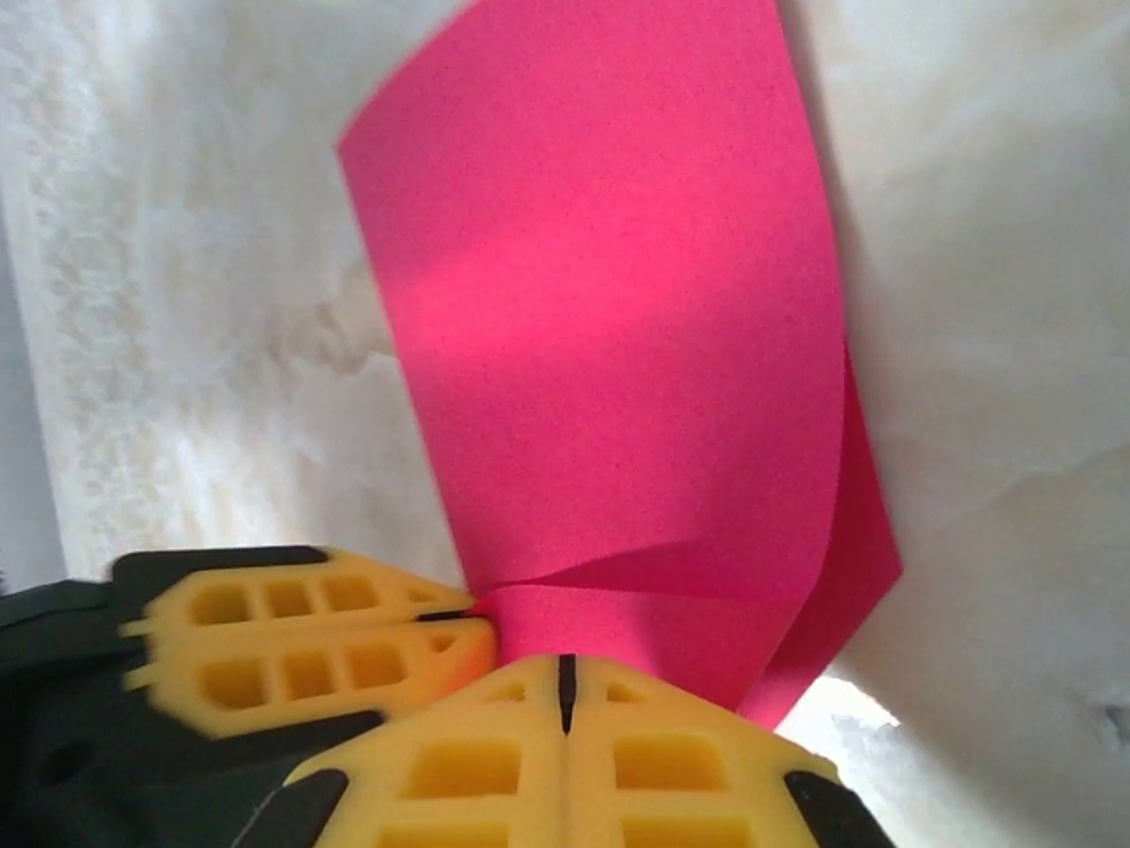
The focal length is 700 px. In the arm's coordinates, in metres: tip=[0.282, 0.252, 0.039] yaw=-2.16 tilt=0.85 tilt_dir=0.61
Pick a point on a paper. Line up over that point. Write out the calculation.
Paper: pixel (587, 189)
Going straight down, the gripper lands at: (693, 629)
Offset right in the image ≈ -0.023 m
Offset up in the image ≈ 0.070 m
Image right, in the arm's axes = (cos(yaw), sin(yaw)) = (cos(-2.16), sin(-2.16)) = (-0.556, -0.831)
Image up, in the arm's axes = (-sin(yaw), cos(yaw)) = (0.831, -0.556)
Move = offset right × image right + offset up × image up = -0.023 × (-0.556, -0.831) + 0.070 × (0.831, -0.556) = (0.071, -0.020) m
Target = tip + move = (0.282, 0.252) + (0.071, -0.020) = (0.353, 0.232) m
Length of the move = √(0.071² + (-0.020)²) = 0.074 m
Lined up to begin with (within 0.02 m)? 0.074 ≥ 0.02, so no
